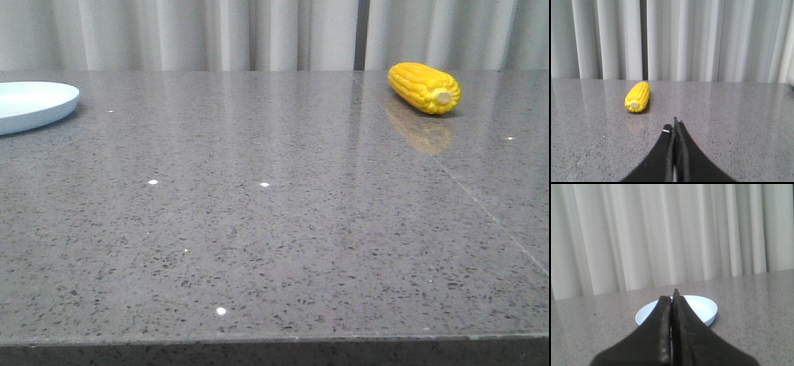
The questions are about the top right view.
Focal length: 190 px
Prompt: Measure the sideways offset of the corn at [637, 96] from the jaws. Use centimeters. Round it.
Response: left 8

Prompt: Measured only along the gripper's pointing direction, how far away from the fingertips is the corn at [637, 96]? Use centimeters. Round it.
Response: 29

